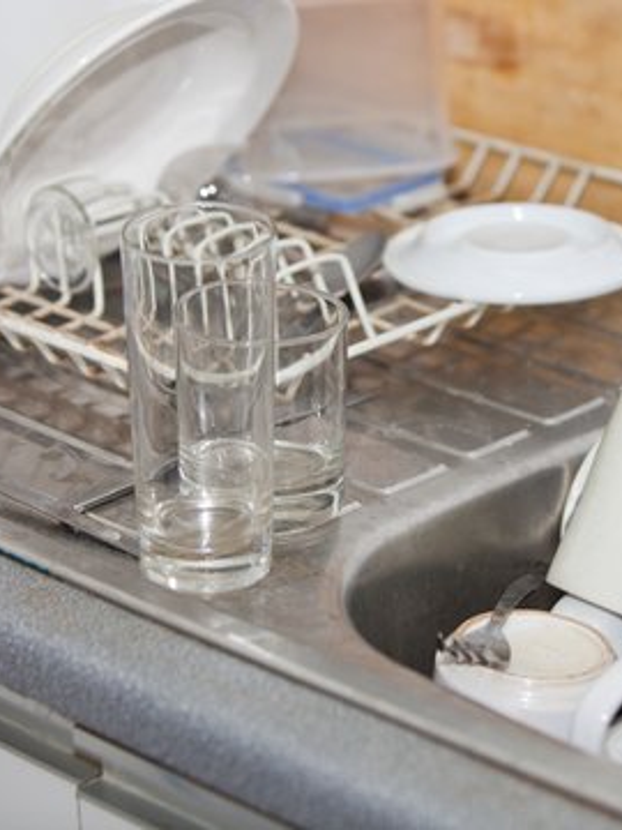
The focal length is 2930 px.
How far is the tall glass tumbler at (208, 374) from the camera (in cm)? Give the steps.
Edge pixels: (195, 202), (208, 594)
True size ≈ 17.4 cm
Apparent size = √((208 - 195)² + (594 - 202)²) = 392 px
Distance = focal length × true size / apparent size = 2930 × 17.4 / 392 = 130.1 cm
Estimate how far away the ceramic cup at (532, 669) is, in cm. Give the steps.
Edge pixels: (454, 630), (586, 693)
True size ≈ 6.3 cm
Apparent size = √((586 - 454)² + (693 - 630)²) = 146 px
Distance = focal length × true size / apparent size = 2930 × 6.3 / 146 = 126.4 cm
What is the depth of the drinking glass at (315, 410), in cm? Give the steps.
Edge pixels: (312, 288), (309, 530)
True size ≈ 11.3 cm
Apparent size = √((312 - 309)² + (530 - 288)²) = 242 px
Distance = focal length × true size / apparent size = 2930 × 11.3 / 242 = 136.8 cm
